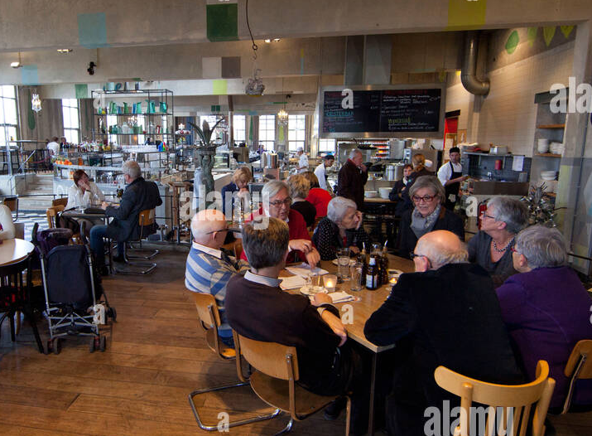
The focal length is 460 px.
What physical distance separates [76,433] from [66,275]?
1.32 m

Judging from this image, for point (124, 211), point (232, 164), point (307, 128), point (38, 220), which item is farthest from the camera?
point (307, 128)

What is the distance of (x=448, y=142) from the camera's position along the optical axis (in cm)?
1120

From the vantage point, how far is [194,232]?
2863mm

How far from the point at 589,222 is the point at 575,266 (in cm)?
61

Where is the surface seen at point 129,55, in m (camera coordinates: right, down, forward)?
(-3.83, -3.66, 10.17)

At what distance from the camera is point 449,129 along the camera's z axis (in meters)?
11.3

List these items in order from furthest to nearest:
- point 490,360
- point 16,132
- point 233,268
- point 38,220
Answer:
point 16,132
point 38,220
point 233,268
point 490,360

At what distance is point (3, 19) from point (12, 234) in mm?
3520

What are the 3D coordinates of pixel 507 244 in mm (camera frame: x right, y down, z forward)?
(1320, 189, 3182)

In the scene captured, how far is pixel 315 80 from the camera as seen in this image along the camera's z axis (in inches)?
543

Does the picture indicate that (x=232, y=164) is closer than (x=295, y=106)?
Yes

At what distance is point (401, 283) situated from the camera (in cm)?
195

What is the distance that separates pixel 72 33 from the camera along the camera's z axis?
5.74 metres

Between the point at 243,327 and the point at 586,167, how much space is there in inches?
210

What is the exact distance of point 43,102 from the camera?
16.6 m

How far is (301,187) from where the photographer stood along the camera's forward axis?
16.2ft

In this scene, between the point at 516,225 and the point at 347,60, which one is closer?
the point at 516,225

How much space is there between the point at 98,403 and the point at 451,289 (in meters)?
2.26

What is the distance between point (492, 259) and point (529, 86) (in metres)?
5.65

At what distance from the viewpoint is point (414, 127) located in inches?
348

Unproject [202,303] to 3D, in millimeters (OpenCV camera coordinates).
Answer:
(-531, 482, 2470)

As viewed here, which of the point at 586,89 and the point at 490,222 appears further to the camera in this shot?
the point at 586,89
